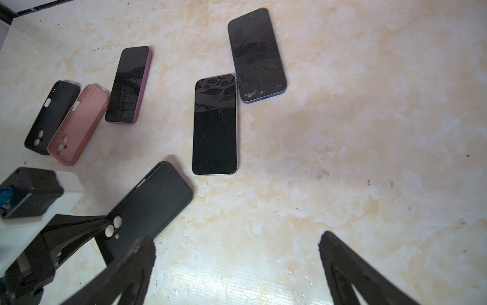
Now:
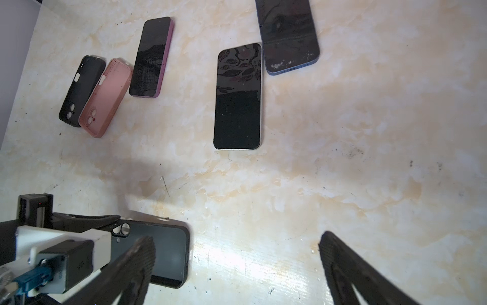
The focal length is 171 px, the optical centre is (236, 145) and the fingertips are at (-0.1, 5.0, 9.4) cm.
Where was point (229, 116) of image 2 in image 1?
[207, 142]
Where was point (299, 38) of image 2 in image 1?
[269, 68]
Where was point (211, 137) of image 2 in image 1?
[189, 163]
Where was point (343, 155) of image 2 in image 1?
[311, 177]
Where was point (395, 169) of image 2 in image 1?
[356, 188]
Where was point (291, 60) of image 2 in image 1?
[262, 90]
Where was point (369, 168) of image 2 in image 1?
[334, 188]
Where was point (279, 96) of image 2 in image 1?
[253, 123]
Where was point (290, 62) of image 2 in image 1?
[262, 92]
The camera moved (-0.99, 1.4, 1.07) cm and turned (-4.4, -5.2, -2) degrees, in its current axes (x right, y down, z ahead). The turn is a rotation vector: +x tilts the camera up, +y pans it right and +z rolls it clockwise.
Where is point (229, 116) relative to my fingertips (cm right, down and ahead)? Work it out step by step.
Match in image 1: (207, 142)
Lens distortion: small, but non-square pixels can throw off triangulation
Estimated depth ≈ 24.9 cm
Right of the camera ≈ -0.9 cm
Down from the camera ≈ -3.9 cm
From the fingertips = (right, down, depth) - fingertips = (-0.9, -3.9, 24.9) - (-0.1, 5.0, 9.4) = (-0.8, -8.9, 15.5) cm
If I closed now, would that point be between the fingertips? no
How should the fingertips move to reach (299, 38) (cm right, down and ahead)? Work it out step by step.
Match in image 1: (269, 68)
Lens distortion: small, but non-square pixels can throw off triangulation
Estimated depth ≈ 23.1 cm
Right of the camera ≈ 8.6 cm
Down from the camera ≈ -13.4 cm
From the fingertips = (right, down, depth) - fingertips = (8.6, -13.4, 23.1) - (-0.1, 5.0, 9.4) = (8.7, -18.4, 13.7) cm
If I closed now, would that point be between the fingertips? no
